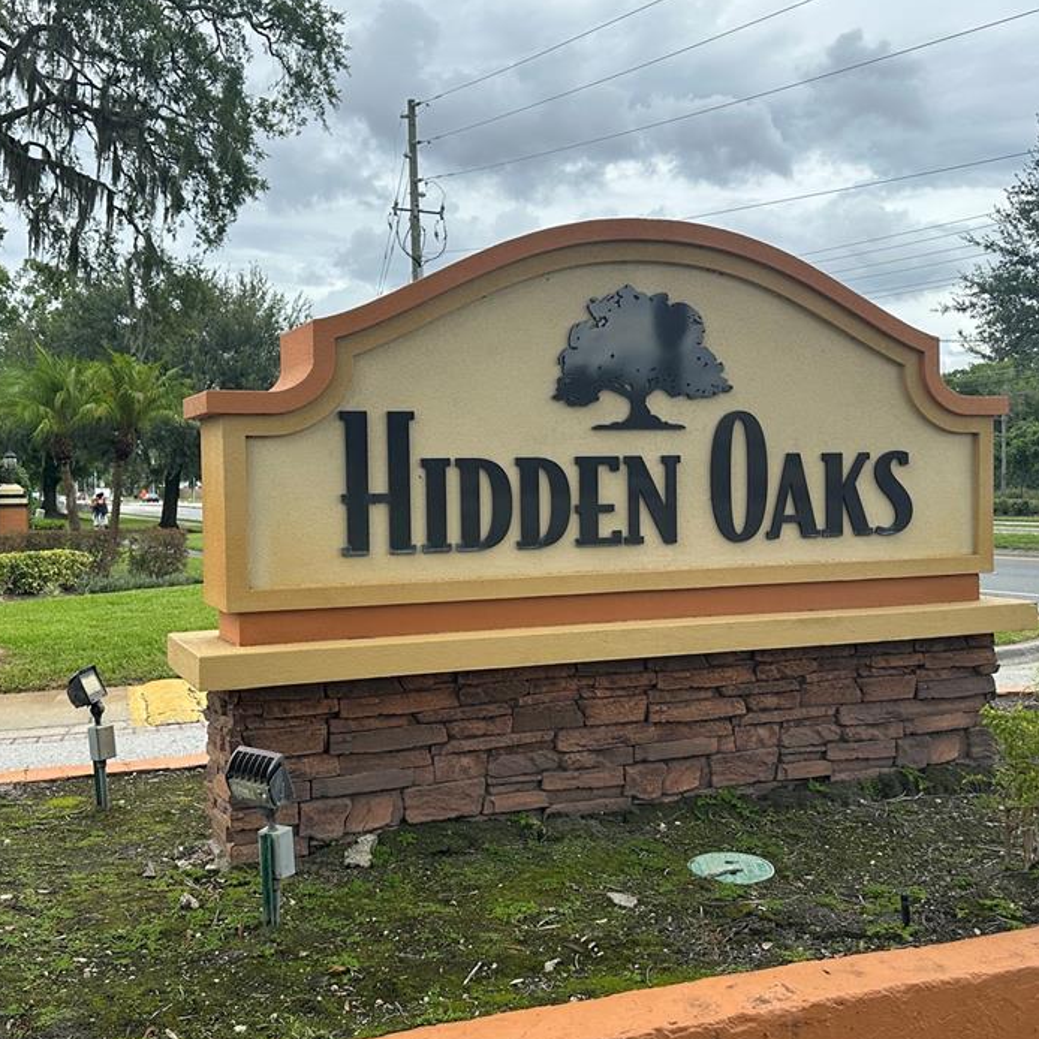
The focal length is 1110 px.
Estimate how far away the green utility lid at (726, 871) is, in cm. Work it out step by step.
Edges: (688, 864), (775, 872)
Actual span ≈ 33.0 cm
Span in pixels = √((775 − 688)² + (872 − 864)²) = 87 px
Distance from the camera = focal length × actual span ÷ span in pixels = 1110 × 33.0 ÷ 87 = 421.0 cm
